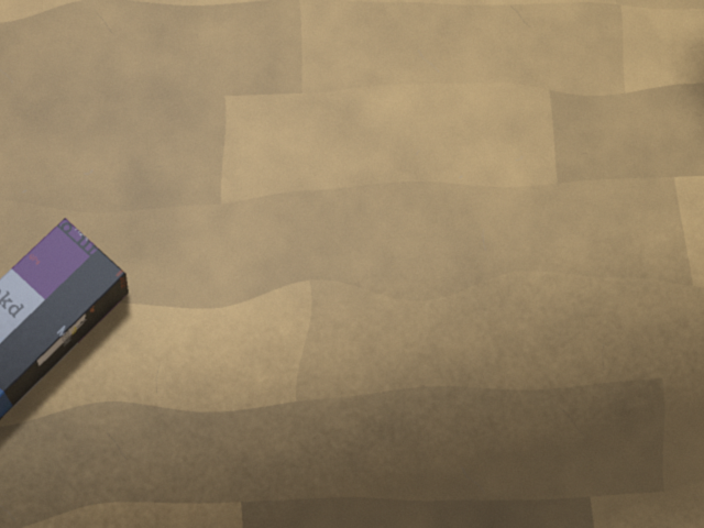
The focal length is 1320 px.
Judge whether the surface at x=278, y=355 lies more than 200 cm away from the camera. nope
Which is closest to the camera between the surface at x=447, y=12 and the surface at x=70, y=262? the surface at x=70, y=262
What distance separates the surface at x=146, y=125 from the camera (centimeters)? around 72.4 cm
